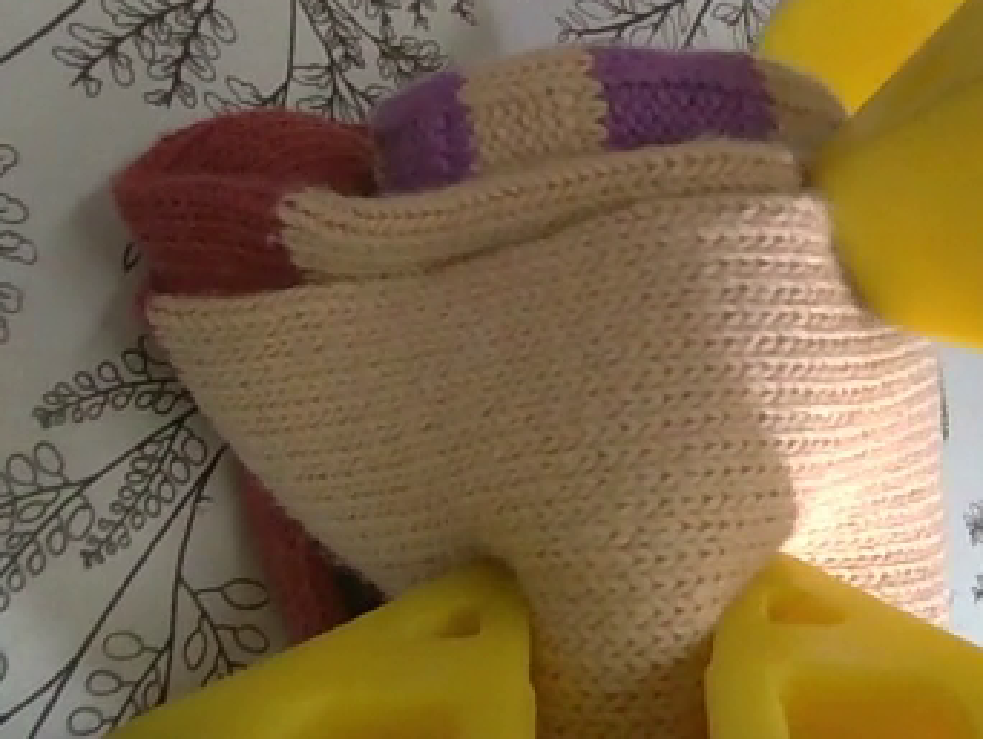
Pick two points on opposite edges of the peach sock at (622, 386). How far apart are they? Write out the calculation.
True size ≈ 4.6 cm
Edge pixels: (360, 571), (830, 240)
Size in pixels = √((830 − 360)² + (571 − 240)²) = 575 px
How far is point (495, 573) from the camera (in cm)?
9.0
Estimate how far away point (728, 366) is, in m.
0.08
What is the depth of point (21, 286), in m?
0.10
